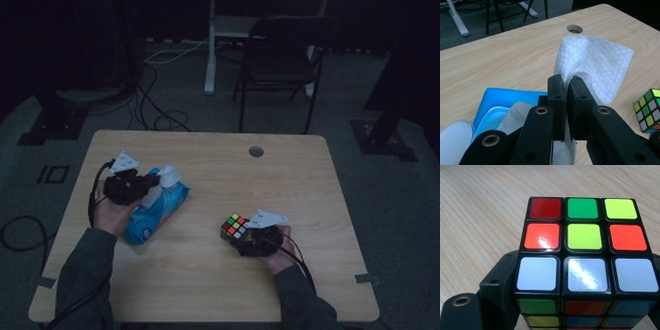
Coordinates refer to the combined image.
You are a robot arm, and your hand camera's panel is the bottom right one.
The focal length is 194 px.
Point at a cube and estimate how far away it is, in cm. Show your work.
Position in the image: (584, 259)
Edges: (517, 266), (653, 267)
Size in pixels = sqrt((653 - 517)^2 + (267 - 266)^2) = 136 px
True size ≈ 5.0 cm
Distance = focal length * true size / size in pixels = 194 * 5.0 / 136 = 7.1 cm
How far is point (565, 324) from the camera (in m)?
0.085
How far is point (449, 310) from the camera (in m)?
0.060
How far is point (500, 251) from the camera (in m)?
0.150
